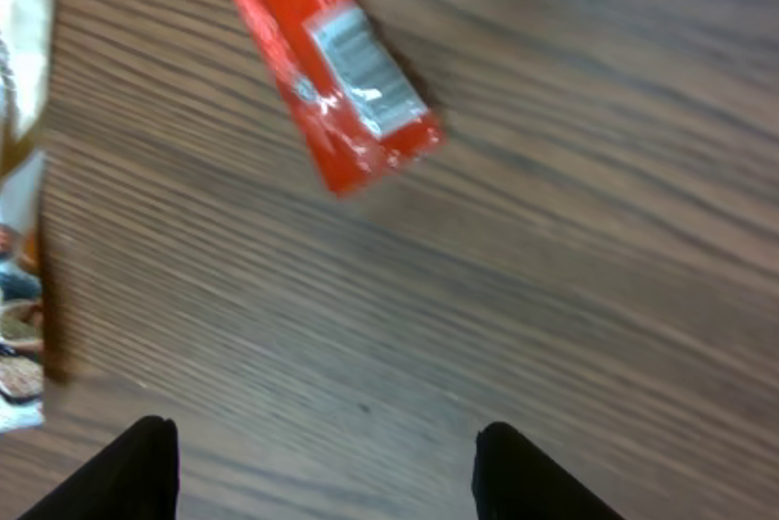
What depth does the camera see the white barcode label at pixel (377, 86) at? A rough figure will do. 17 centimetres
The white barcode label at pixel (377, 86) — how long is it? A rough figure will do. 4 centimetres
